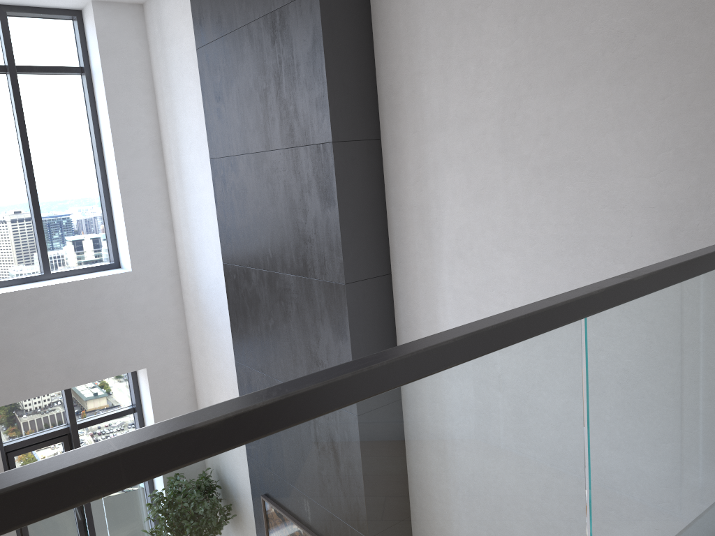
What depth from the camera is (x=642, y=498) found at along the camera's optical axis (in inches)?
60.9

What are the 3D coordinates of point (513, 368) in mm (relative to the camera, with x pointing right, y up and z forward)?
(302, -195, 1197)

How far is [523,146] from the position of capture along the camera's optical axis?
259 centimetres

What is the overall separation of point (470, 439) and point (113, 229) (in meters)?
5.52

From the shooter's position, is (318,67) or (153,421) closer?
(318,67)

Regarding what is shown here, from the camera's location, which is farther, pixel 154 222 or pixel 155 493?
pixel 154 222

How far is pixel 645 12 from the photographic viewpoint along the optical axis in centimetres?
210

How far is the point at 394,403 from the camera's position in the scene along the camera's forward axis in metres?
1.02

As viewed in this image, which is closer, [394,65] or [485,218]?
[485,218]

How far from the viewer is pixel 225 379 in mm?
5585

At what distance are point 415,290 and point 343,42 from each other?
133 centimetres

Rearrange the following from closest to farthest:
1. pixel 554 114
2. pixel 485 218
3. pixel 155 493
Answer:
pixel 155 493 → pixel 554 114 → pixel 485 218

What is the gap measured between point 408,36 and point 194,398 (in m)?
4.49

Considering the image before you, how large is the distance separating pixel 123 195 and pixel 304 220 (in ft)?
9.57

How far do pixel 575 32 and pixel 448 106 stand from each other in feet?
2.30

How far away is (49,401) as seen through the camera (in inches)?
231

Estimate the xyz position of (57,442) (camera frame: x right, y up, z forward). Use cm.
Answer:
(-286, -166, 591)

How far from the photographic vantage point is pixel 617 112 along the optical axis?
7.36 ft

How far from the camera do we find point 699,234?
2086 mm

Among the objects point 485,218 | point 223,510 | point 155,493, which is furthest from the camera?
point 485,218

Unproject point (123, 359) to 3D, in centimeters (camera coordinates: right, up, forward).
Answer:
(-219, -86, 581)

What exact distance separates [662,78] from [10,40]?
5.33 metres

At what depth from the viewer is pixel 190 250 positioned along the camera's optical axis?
5745mm
